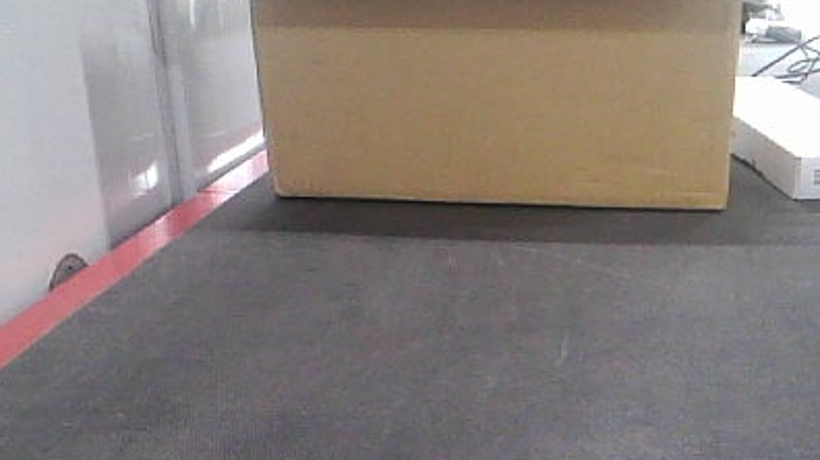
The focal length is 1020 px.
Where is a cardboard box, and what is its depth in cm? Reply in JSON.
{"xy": [446, 69], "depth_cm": 96.5}
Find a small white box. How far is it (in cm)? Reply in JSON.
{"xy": [810, 148], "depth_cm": 106.3}
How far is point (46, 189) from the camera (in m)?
0.815
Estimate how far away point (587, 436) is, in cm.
55.1
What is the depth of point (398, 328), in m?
0.705
